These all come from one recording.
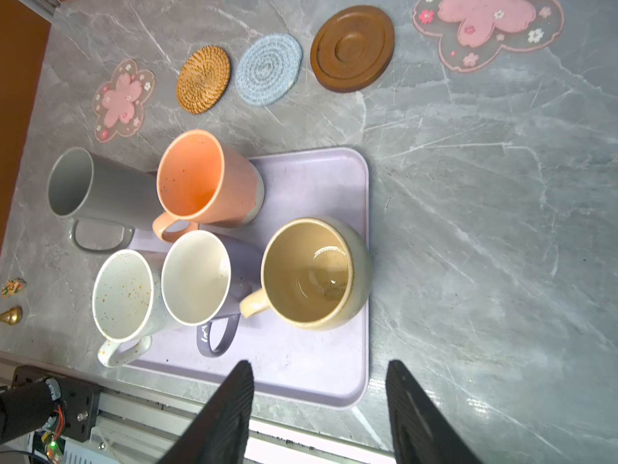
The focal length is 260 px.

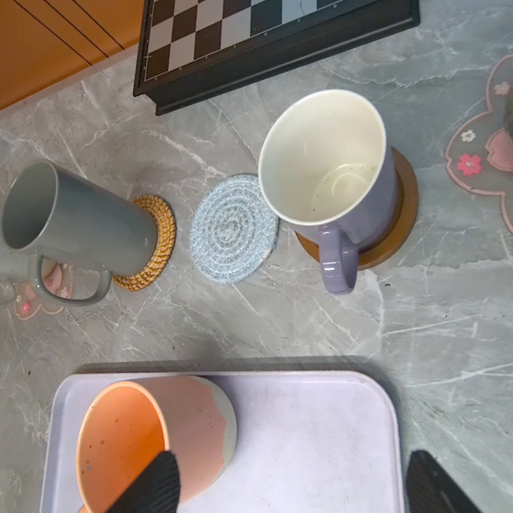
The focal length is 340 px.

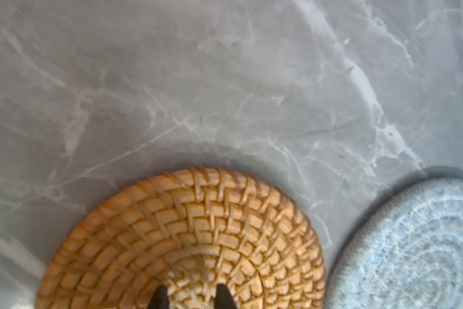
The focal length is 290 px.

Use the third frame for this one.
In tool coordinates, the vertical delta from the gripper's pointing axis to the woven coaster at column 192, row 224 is 0.8 inches up.
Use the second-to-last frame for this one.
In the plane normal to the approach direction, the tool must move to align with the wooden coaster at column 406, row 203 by 3.8 inches right and 0.4 inches up.
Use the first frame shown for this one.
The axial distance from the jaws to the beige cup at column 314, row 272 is 7.3 inches.
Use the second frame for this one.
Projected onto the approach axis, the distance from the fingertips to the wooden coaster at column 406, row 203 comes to 8.1 inches.
